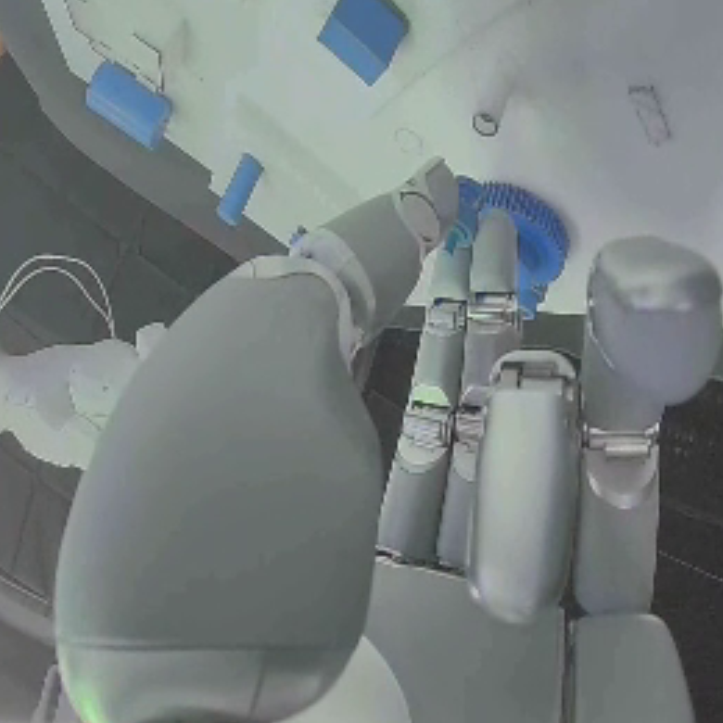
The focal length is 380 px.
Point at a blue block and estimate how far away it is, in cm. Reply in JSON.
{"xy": [365, 29], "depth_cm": 9.7}
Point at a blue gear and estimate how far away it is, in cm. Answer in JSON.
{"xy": [540, 237], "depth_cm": 14.7}
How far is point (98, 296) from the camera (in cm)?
108.6
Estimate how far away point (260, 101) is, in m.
0.19
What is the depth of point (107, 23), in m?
0.15
